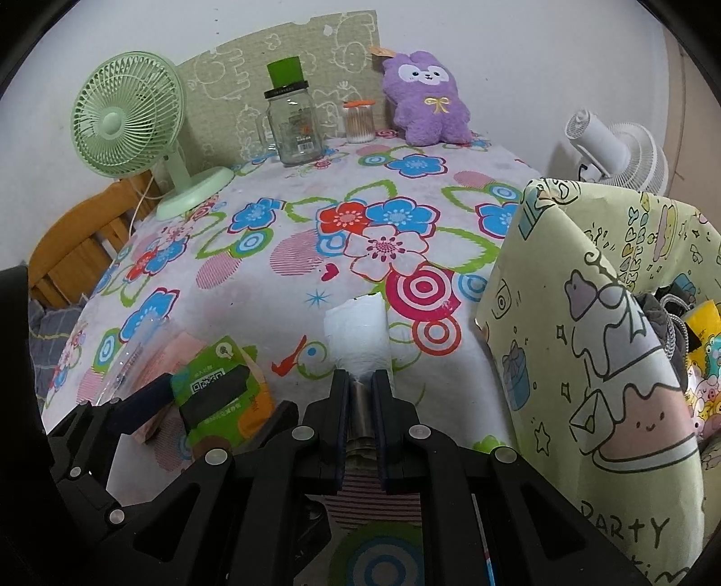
<question>What depth would a depth sensor at the camera report for the pale yellow party bag at pixel (586, 361)? A rough figure will do.</question>
<answer>Somewhere near 6 centimetres.</answer>
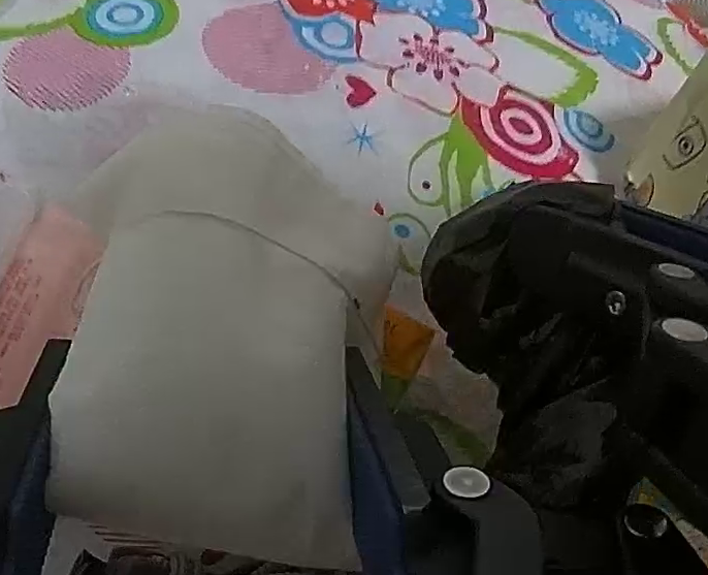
<question>What depth would a depth sensor at the camera report for the pink pack at pixel (26, 309)? A rough figure will do.</question>
<answer>Somewhere near 16 centimetres.</answer>
